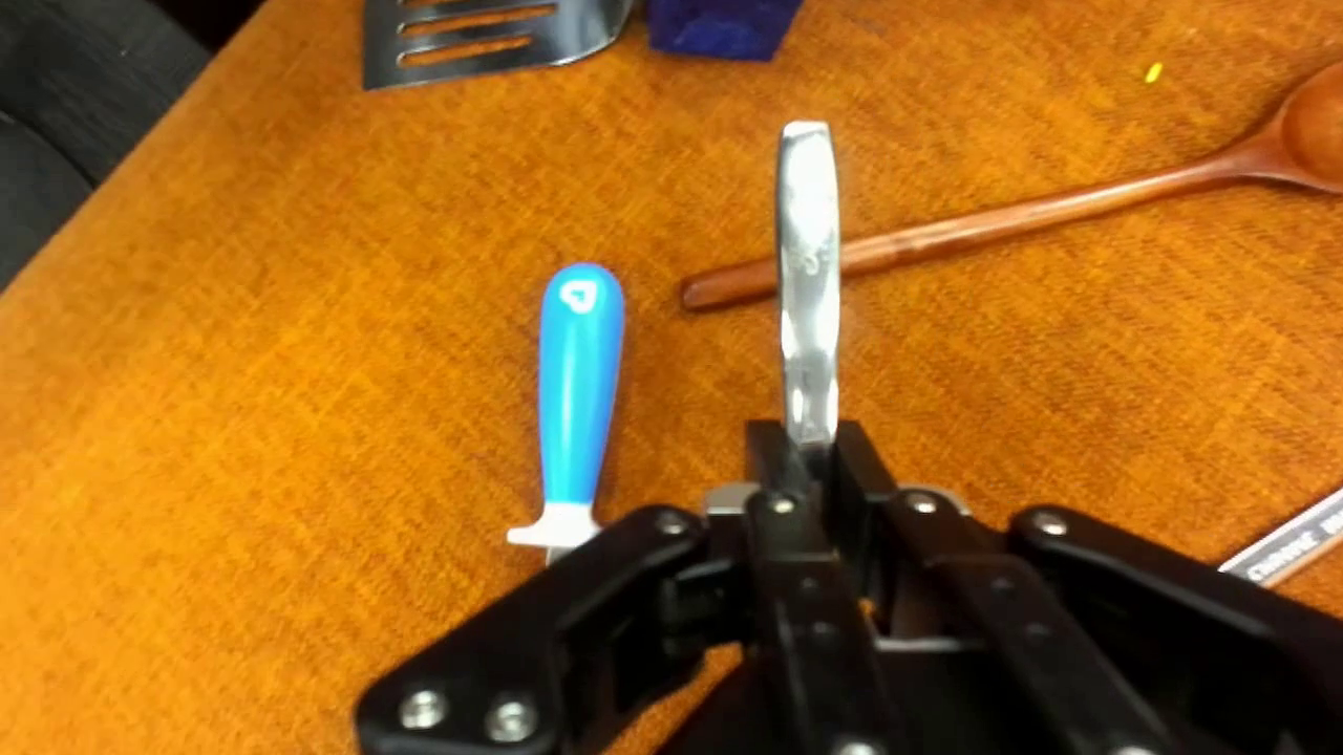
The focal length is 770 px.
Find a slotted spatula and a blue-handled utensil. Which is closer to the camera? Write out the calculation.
Slotted spatula: pixel (492, 38), depth ≈ 25.5 cm
Blue-handled utensil: pixel (579, 388), depth ≈ 21.2 cm
Compare the depths: 21.2 < 25.5
Closer: blue-handled utensil
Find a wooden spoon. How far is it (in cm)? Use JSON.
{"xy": [987, 225], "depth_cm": 21.9}
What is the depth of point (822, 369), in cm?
15.6
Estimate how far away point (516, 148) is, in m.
0.25
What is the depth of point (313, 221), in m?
0.25
